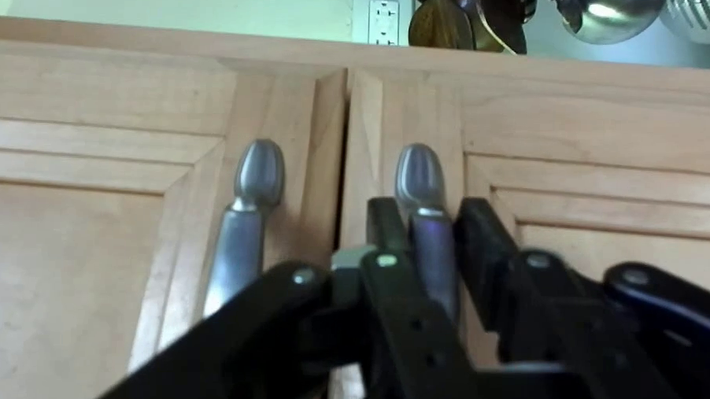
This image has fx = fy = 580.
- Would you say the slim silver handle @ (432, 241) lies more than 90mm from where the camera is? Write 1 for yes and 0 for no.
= 1
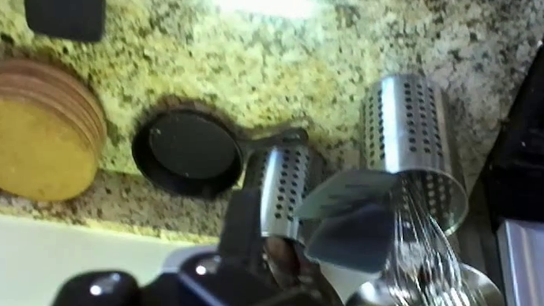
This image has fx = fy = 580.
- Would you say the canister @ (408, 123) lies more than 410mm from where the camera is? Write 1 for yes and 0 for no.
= 1
